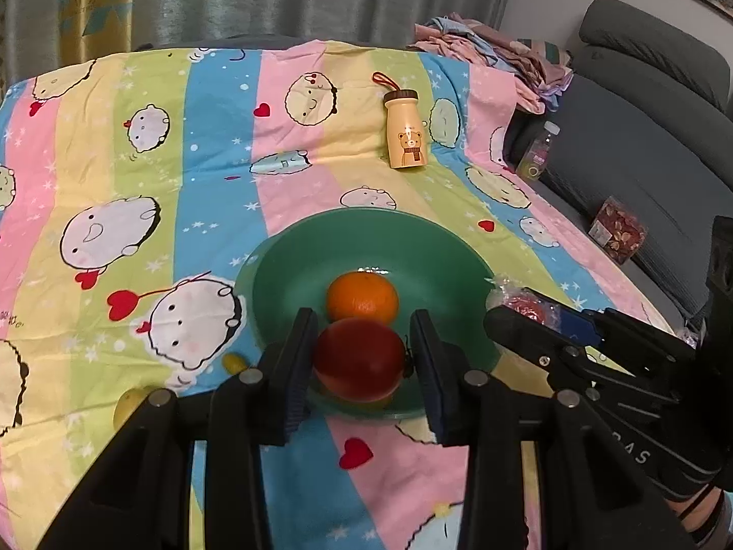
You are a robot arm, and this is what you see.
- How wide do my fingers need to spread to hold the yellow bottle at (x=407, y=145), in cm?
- Maybe 6.4 centimeters.
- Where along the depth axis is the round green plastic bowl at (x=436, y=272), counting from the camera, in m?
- It's about 0.317 meters away.
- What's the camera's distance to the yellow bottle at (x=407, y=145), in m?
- Depth: 0.514 meters.
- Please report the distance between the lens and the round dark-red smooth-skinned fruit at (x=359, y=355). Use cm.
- The camera is 10.0 centimeters from the round dark-red smooth-skinned fruit at (x=359, y=355).
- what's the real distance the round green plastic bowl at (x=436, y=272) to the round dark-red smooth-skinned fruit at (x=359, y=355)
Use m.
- Roughly 0.229 meters.
